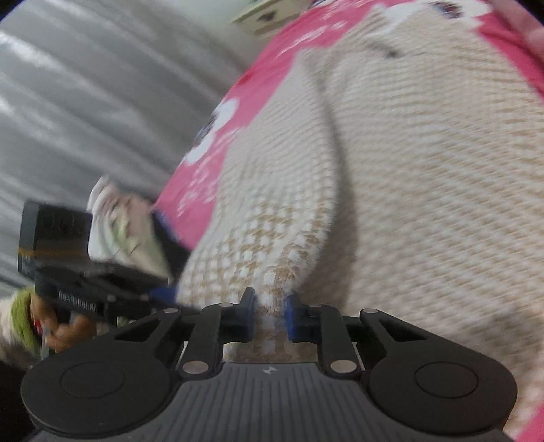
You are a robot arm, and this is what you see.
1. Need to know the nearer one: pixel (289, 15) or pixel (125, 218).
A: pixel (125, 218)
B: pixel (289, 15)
A
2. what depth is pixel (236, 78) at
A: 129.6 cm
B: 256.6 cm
A
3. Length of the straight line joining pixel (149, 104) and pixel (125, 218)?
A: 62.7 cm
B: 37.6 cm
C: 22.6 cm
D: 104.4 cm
D
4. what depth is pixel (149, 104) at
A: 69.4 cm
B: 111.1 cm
B
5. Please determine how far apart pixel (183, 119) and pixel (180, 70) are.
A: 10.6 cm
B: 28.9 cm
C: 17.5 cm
B
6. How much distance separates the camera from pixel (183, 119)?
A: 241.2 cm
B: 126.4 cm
B
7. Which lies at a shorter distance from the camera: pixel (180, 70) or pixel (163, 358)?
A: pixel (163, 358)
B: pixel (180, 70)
A
